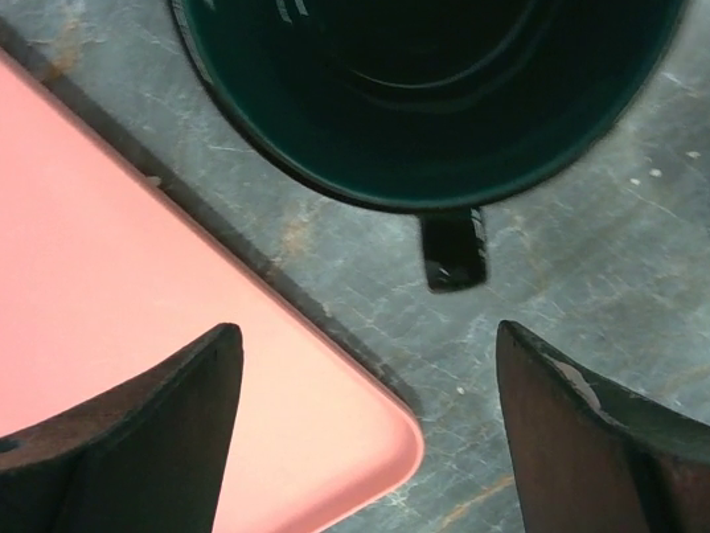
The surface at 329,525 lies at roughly 11 inches from the camera.
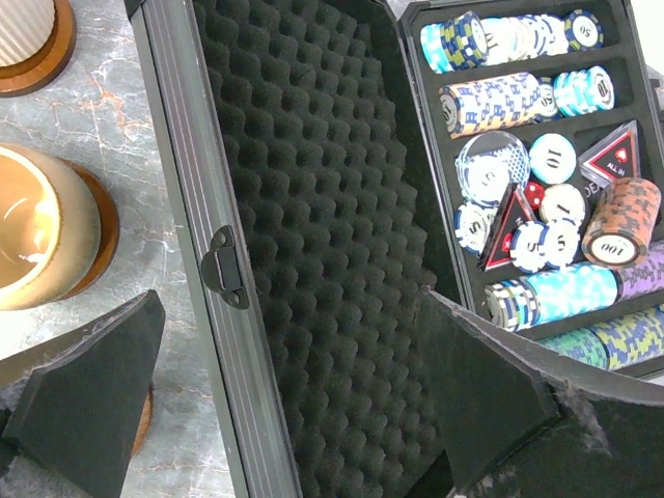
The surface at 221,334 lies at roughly 7 inches from the camera.
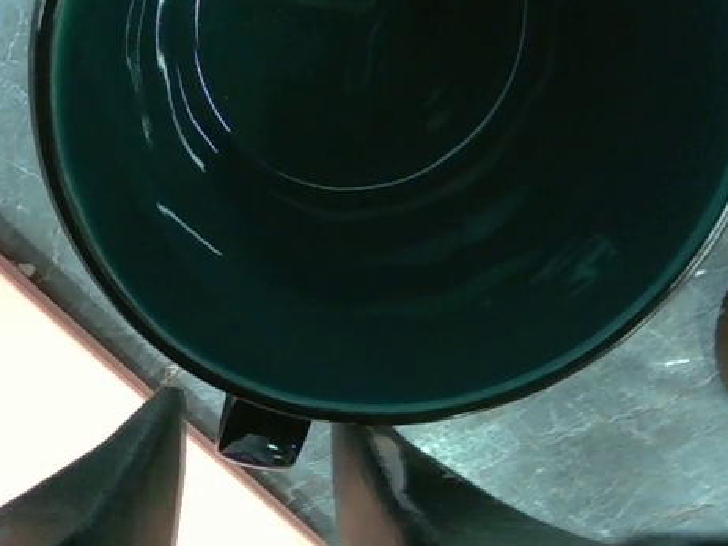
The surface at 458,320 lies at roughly 5 inches from the camera.
